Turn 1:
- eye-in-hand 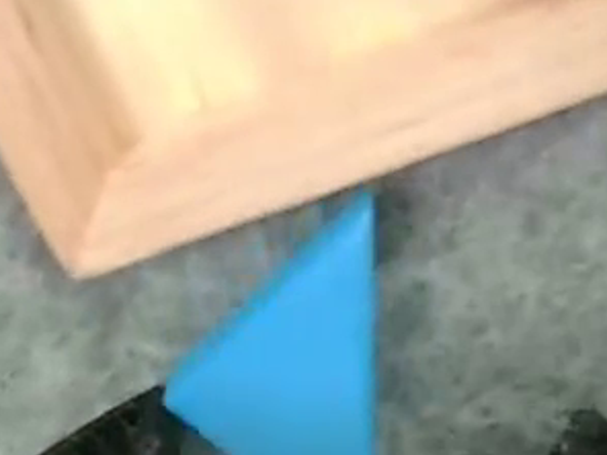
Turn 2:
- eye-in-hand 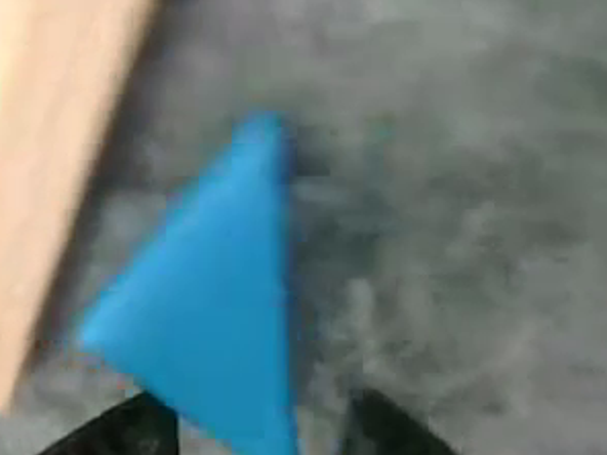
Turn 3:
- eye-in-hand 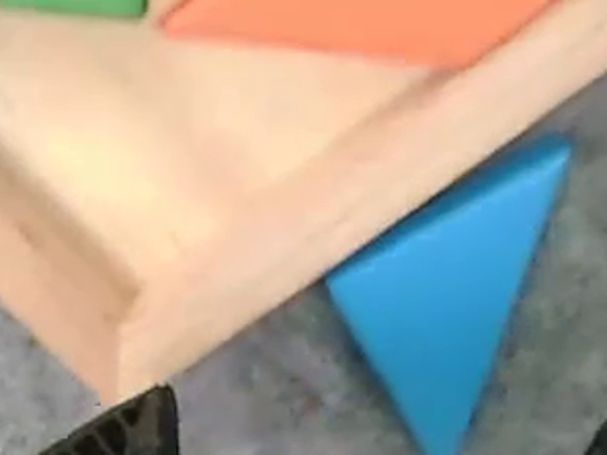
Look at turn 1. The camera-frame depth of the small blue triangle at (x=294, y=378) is 11.4 cm.
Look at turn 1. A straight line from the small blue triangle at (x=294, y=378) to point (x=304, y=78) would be 3.6 cm long.
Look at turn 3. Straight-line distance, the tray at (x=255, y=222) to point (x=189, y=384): 3.1 cm.
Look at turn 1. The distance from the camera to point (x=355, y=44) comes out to 10.7 cm.
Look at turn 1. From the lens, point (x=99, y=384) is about 12.4 cm away.
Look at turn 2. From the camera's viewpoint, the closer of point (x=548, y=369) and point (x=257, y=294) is point (x=257, y=294).
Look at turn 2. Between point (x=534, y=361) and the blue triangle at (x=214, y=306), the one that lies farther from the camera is point (x=534, y=361).
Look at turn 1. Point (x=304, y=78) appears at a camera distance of 10.7 cm.
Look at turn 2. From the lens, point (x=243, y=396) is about 11.0 cm away.
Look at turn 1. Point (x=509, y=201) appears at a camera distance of 11.9 cm.
